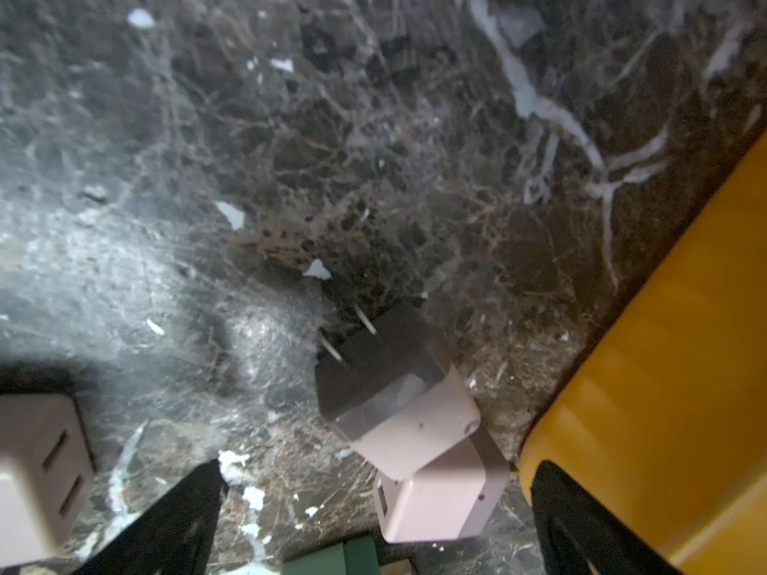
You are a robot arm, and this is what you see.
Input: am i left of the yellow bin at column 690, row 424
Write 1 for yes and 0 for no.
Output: 1
